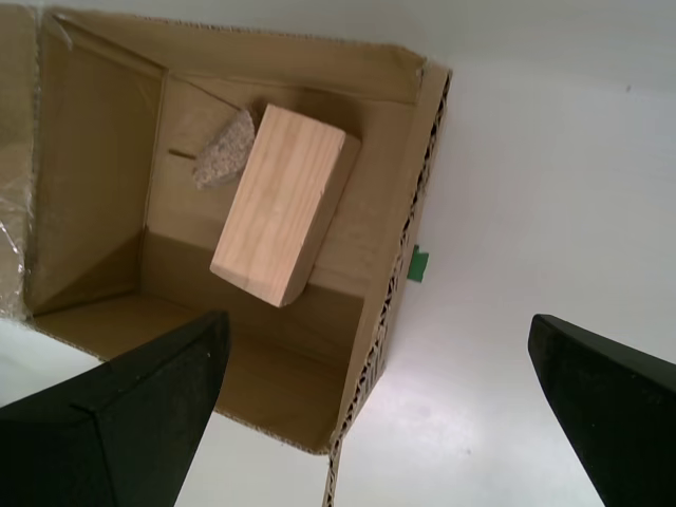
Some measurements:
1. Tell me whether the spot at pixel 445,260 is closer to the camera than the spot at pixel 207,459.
yes
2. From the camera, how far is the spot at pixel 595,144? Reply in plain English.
The spot at pixel 595,144 sits about 25.2 cm away.
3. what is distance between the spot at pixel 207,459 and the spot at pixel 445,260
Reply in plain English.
The distance is about 28.6 cm.
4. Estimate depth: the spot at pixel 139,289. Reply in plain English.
Looks like 36.9 cm.
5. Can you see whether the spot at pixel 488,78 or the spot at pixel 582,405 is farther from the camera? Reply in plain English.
That would be the spot at pixel 488,78.
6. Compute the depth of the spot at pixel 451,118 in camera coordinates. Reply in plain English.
I'd estimate 27.9 cm.
